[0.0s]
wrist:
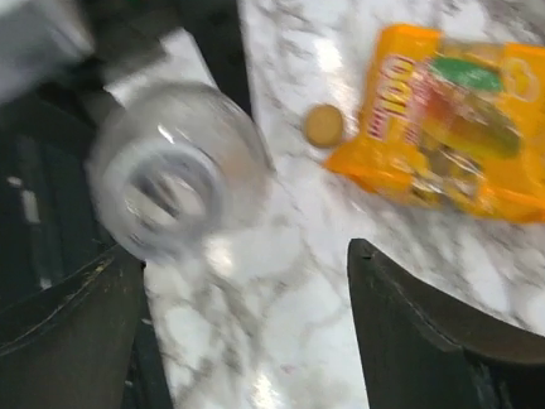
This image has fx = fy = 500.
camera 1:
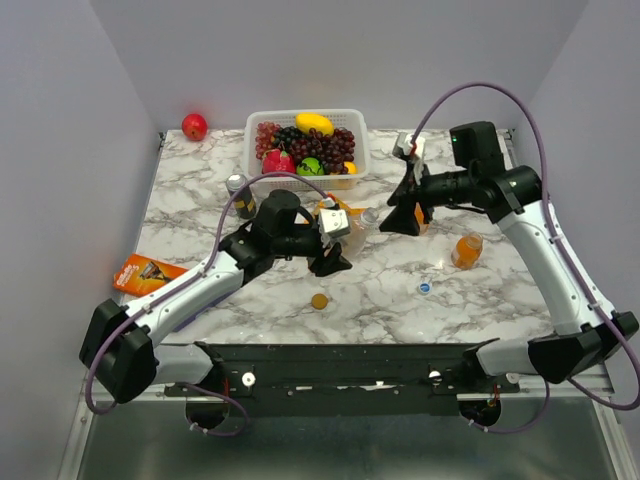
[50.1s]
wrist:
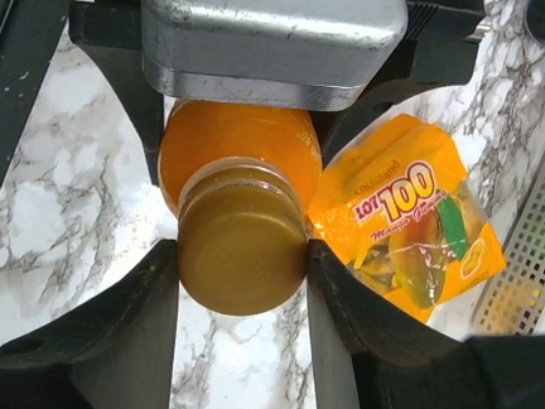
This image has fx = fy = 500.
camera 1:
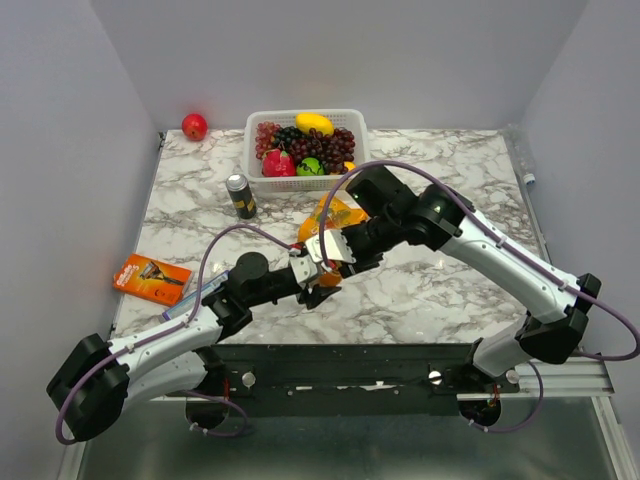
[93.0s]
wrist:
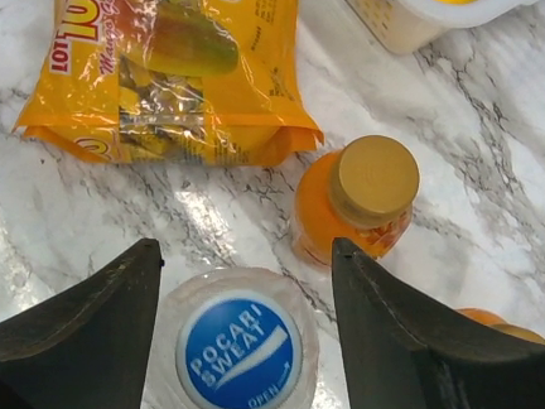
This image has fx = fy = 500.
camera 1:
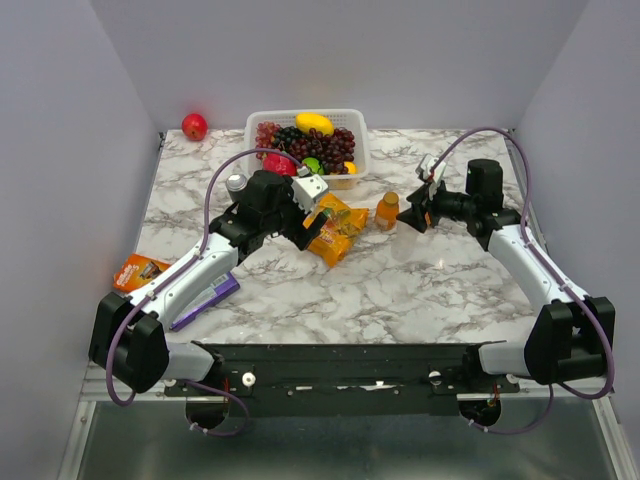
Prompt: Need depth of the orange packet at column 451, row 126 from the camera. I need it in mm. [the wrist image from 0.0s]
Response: The depth is 374 mm.

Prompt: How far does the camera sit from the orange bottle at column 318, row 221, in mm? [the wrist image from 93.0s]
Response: Looks like 257 mm.

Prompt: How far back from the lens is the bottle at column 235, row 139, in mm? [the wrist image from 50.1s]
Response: 165 mm from the camera.

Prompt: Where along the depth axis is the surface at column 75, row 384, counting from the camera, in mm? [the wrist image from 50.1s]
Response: Depth: 61 mm.

